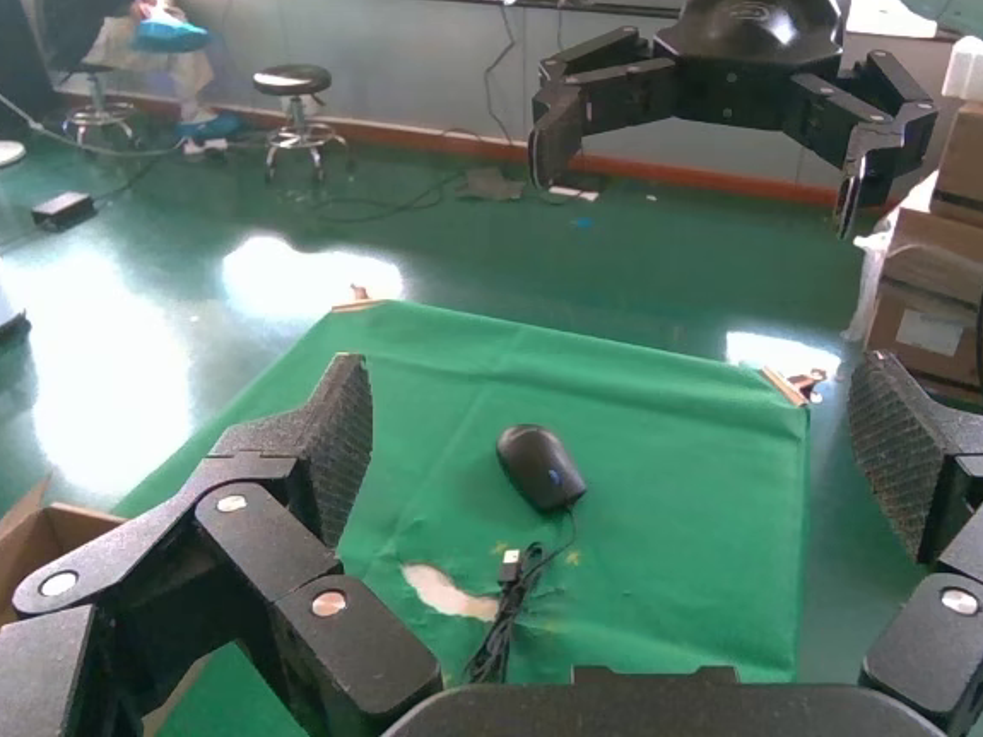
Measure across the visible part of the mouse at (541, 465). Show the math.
Actual span ≈ 5.8 cm
Opposite edges: (513, 485), (566, 449)
Span in the image = √((566 − 513)² + (485 − 449)²) = 64 px
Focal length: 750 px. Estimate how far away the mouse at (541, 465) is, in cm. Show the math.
Distance = focal length × actual span / span in the image = 750 × 5.8 / 64 = 68.0 cm
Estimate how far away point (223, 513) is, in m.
0.102
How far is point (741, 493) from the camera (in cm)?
70.2
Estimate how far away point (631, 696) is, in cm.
7.2
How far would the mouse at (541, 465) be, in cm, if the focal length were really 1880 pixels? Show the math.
Distance = focal length × actual span / span in the image = 1880 × 5.8 / 64 = 170.4 cm
